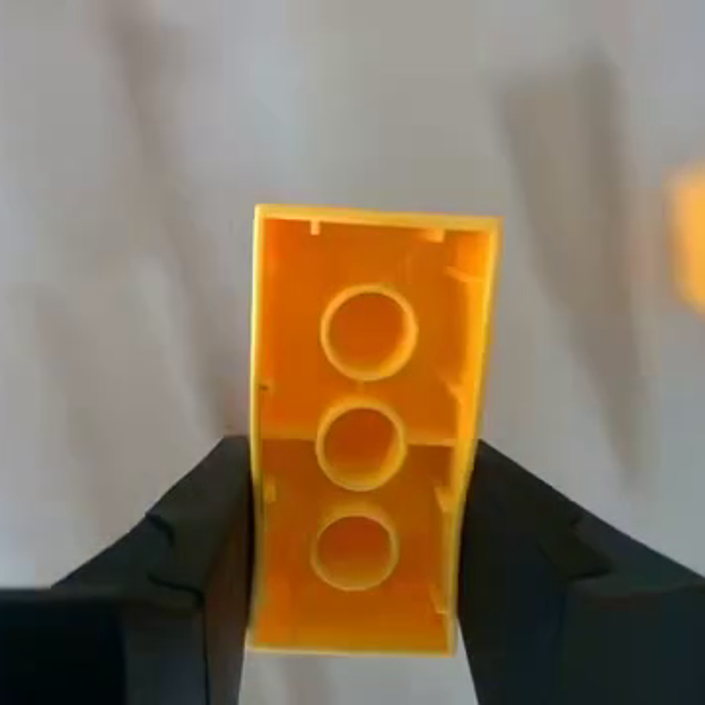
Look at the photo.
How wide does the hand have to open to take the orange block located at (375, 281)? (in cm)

3.1 cm

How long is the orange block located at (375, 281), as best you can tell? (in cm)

6.3 cm

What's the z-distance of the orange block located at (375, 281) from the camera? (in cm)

8.7 cm

